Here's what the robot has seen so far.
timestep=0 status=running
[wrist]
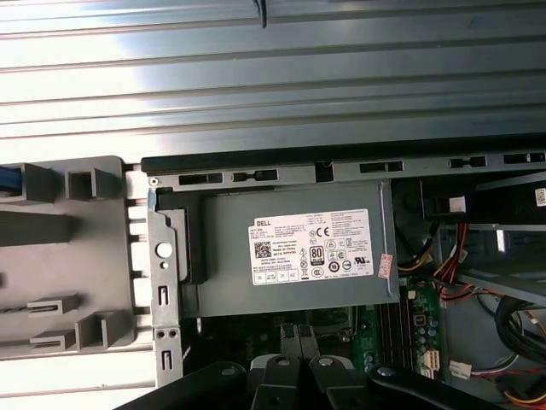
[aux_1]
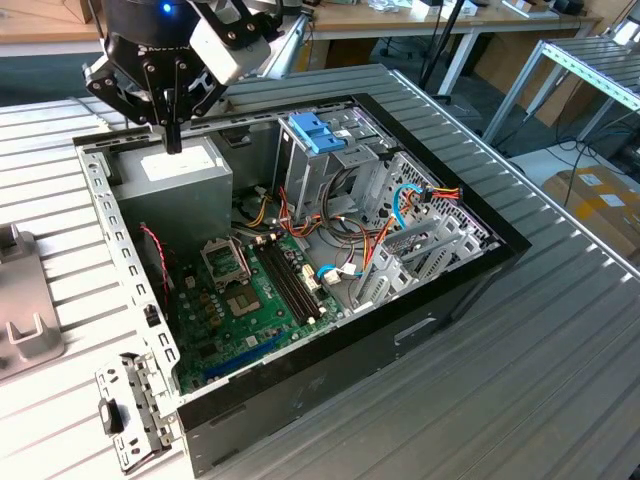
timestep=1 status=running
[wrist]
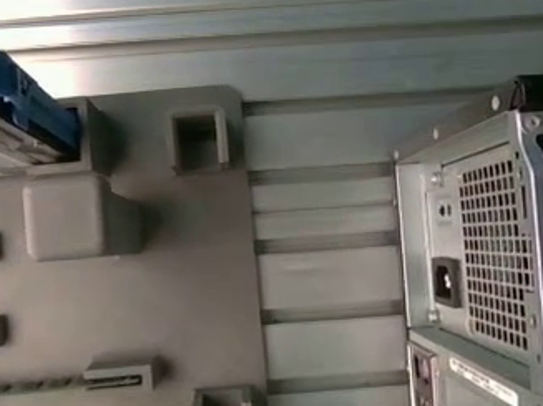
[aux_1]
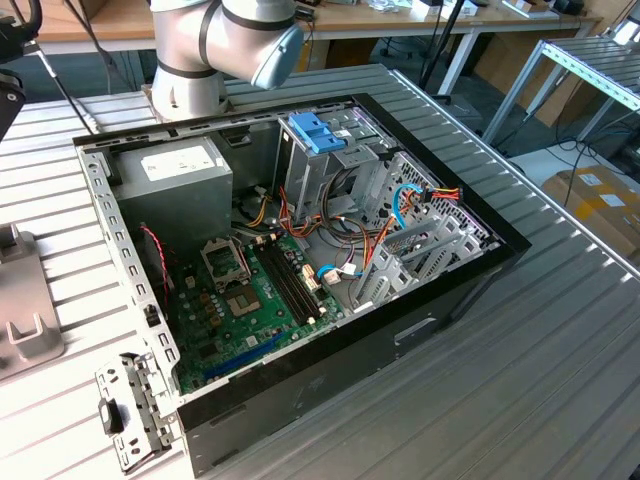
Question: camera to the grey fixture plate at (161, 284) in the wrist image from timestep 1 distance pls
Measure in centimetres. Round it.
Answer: Approx. 37 centimetres.

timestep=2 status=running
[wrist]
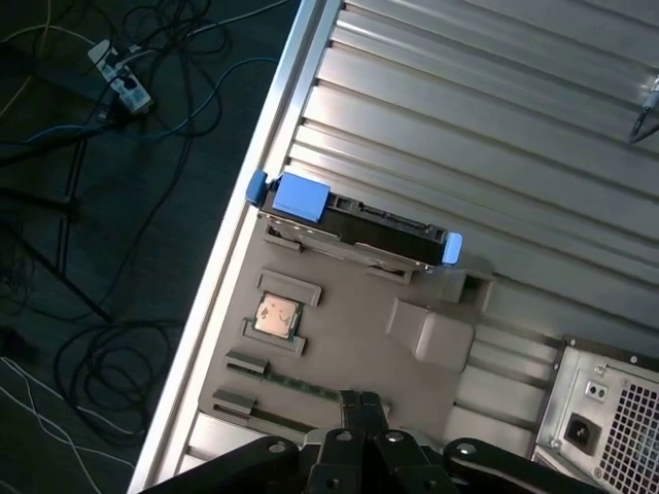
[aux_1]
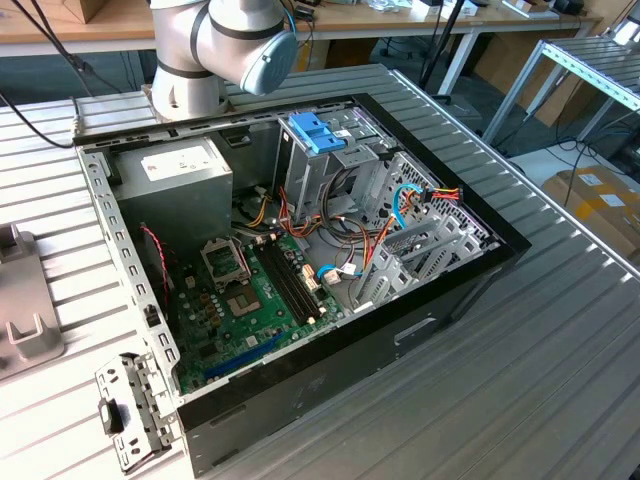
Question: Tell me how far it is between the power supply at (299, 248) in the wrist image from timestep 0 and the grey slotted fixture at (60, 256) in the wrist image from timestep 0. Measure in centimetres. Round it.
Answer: Approx. 29 centimetres.

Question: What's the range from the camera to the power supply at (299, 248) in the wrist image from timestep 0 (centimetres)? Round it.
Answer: Approx. 22 centimetres.

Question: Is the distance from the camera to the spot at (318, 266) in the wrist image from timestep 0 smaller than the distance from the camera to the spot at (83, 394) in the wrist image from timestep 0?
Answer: Yes.

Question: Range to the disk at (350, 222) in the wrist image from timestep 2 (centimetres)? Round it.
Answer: Approx. 22 centimetres.

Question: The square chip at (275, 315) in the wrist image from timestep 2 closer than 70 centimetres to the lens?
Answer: Yes.

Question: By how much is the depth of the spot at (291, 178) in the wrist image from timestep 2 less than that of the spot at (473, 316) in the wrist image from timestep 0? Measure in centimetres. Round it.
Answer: 15 centimetres.

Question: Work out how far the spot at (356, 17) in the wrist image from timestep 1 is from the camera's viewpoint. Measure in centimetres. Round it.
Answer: Approx. 39 centimetres.

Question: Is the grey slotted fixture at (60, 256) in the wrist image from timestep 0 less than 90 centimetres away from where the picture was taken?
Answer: Yes.

